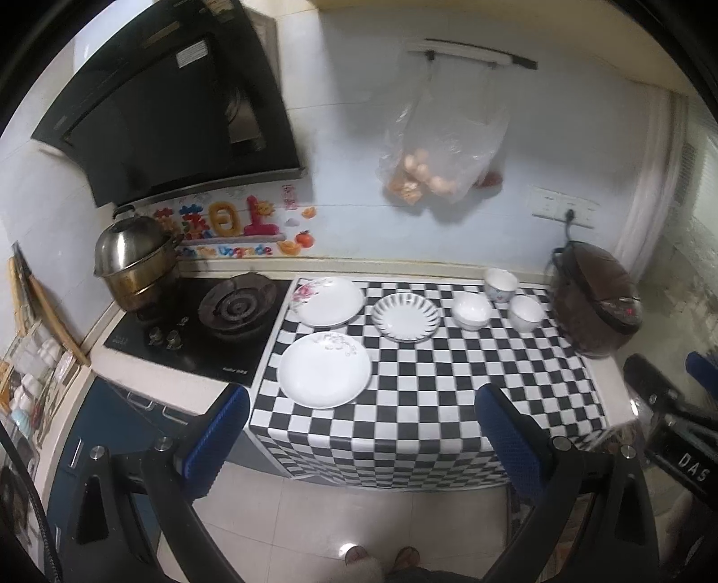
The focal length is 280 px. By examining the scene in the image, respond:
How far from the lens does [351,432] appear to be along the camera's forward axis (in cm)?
49.5

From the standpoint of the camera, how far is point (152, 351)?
0.621 metres

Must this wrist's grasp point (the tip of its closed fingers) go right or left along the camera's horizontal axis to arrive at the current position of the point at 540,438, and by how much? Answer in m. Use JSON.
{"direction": "right", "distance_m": 0.063}

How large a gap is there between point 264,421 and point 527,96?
1013mm

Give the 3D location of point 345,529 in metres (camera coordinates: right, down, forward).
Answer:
(-0.071, 0.977, 0.864)

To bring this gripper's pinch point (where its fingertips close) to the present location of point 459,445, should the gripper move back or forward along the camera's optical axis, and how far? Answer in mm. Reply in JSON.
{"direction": "forward", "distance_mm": 335}

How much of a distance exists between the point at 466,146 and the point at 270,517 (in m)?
1.542

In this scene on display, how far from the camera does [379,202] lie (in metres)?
0.732

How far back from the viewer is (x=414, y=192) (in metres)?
0.665

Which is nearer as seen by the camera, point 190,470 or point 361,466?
point 190,470

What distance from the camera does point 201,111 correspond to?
14.86 inches

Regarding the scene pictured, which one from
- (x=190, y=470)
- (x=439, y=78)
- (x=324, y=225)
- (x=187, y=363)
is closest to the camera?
(x=190, y=470)

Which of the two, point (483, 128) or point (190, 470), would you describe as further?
point (483, 128)

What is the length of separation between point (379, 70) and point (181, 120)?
0.476 metres

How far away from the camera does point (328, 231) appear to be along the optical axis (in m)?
0.809

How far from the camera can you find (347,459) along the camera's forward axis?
52.3 cm

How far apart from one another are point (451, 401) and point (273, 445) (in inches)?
16.44

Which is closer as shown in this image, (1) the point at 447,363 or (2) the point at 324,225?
(1) the point at 447,363

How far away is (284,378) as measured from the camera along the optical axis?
0.579 meters

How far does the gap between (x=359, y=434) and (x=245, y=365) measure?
1.042 feet

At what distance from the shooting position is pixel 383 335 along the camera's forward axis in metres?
0.681

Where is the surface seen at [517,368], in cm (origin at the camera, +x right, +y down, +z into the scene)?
(39.1, 16.6, 59.0)

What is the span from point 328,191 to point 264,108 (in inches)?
12.23

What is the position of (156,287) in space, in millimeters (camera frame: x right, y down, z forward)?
(-617, -45, 643)

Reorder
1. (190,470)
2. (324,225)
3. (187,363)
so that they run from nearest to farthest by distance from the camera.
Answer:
(190,470), (187,363), (324,225)

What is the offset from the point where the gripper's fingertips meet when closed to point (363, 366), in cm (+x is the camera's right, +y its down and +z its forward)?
(0.2, 11.0, 47.7)

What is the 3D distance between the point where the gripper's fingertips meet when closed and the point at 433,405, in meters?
0.473
